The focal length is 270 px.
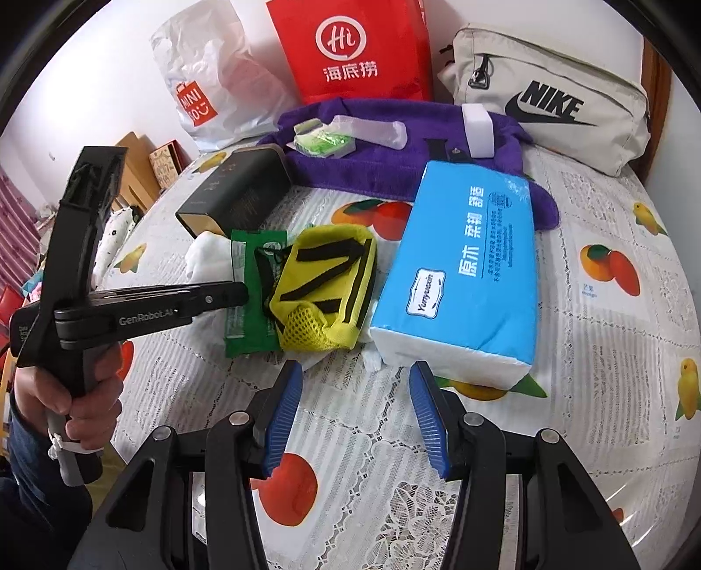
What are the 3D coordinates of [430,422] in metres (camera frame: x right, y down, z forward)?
(0.026, 0.043, 0.084)

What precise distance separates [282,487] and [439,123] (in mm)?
464

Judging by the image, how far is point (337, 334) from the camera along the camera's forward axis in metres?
0.167

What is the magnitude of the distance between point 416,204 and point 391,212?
0.265 ft

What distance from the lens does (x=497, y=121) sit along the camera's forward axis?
0.281 metres

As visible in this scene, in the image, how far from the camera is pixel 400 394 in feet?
0.537

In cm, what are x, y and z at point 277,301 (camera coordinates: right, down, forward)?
(-5.7, 0.2, 18.9)

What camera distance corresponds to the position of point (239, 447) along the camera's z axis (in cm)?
6.6

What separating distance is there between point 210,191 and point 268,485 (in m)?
0.270

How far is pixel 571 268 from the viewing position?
0.594 feet

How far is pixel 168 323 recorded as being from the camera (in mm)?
116

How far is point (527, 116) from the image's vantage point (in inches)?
10.13

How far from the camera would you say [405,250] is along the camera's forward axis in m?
0.154

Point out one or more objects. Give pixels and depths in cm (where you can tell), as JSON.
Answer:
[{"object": "white plastic bag", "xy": [210, 83]}, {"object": "table", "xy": [605, 307]}, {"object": "small green packet", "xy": [324, 140], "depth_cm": 30.6}, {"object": "white block", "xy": [480, 132], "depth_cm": 24.2}, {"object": "red paper bag", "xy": [355, 48]}, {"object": "purple towel", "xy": [373, 162]}]

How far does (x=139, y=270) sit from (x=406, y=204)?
0.377 m

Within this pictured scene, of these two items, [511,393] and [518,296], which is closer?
[518,296]

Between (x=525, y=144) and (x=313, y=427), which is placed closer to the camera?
(x=313, y=427)

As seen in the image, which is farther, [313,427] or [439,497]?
[313,427]
